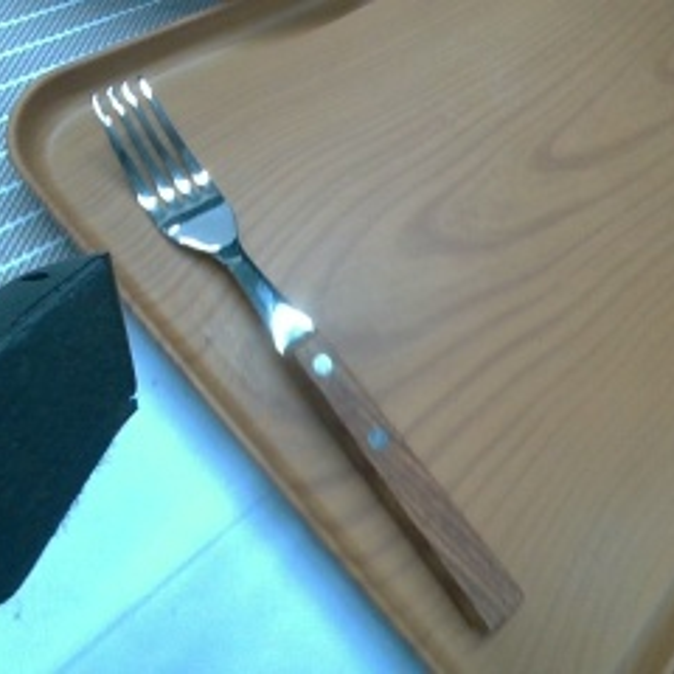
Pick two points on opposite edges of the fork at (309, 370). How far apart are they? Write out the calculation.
Actual span: about 21.7 cm
Edge pixels: (104, 90), (498, 626)
Apparent span = sqrt((498 - 104)^2 + (626 - 90)^2) = 665 px
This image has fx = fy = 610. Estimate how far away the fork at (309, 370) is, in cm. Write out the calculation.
Depth = focal length * actual span / apparent span = 610 * 21.7 / 665 = 19.9 cm
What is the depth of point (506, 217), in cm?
23.5
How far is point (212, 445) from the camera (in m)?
0.18
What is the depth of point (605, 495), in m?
0.20
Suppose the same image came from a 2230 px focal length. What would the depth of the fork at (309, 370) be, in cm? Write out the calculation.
Depth = focal length * actual span / apparent span = 2230 * 21.7 / 665 = 72.8 cm
